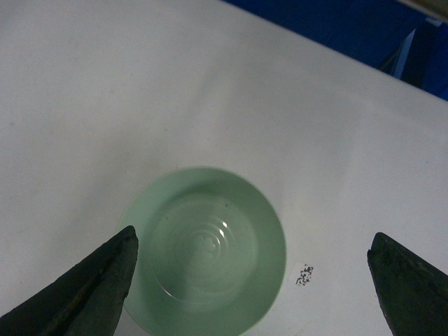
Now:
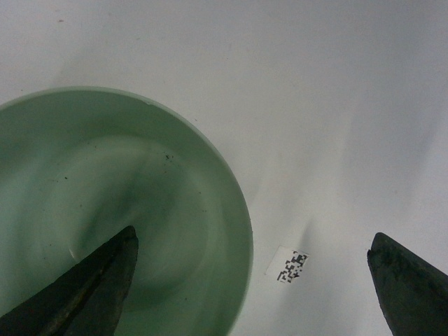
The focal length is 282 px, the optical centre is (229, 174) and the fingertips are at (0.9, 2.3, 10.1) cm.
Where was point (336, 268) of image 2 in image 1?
[332, 276]
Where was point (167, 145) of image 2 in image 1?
[228, 197]
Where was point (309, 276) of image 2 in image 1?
[316, 281]
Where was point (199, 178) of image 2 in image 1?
[248, 217]
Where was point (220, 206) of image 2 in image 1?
[261, 233]
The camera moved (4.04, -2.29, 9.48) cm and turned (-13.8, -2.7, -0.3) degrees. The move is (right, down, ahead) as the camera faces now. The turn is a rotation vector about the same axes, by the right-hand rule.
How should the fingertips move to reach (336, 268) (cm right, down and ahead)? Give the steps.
Same point in image 1: (332, 276)
Lens distortion: small
Without the rotation = (332, 276) rotated by (13.8, 2.7, 0.3) degrees = (341, 206)
Parallax in y = 206 - 268 = -62 px
Pixels from centre = 206 - 174 = 32 px
Depth = (focal length × move down - pixels from centre × move ahead) / parallax = (282 × (-2.29) - 32 × 9.48) / (-62) = (-645.78 - 303.36) / (-62) = -949.14 / (-62) = 15.3 cm
Right of the camera = (x - centre x) × depth / focal length = (336 - 229) × 15.3 / 282 = 5.8 cm
Down from the camera = (y - centre y) × depth / focal length = (268 - 174) × 15.3 / 282 = 5.1 cm
From the fingertips = (right, down, depth) - fingertips = (5.8, 5.1, 15.3) - (0.9, 2.3, 10.1) = (4.9, 2.8, 5.2) cm
Would closing now pinch that exact spot? no
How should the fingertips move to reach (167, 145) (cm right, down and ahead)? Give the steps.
Same point in image 1: (228, 197)
Lens distortion: small
Without the rotation = (228, 197) rotated by (13.8, 2.7, 0.3) degrees = (241, 129)
Parallax in x = 241 - 167 = 74 px
Pixels from centre = 241 - 229 = 12 px
Depth = (focal length × move right - pixels from centre × move ahead) / parallax = (282 × 4.04 - 12 × 9.48) / 74 = (1139.28 - 113.76) / 74 = 1025.52 / 74 = 13.9 cm
Right of the camera = (x - centre x) × depth / focal length = (167 - 229) × 13.9 / 282 = -3.1 cm
Down from the camera = (y - centre y) × depth / focal length = (145 - 174) × 13.9 / 282 = -1.4 cm
From the fingertips = (right, down, depth) - fingertips = (-3.1, -1.4, 13.9) - (0.9, 2.3, 10.1) = (-4.0, -3.7, 3.8) cm
Would closing now pinch that exact spot? no
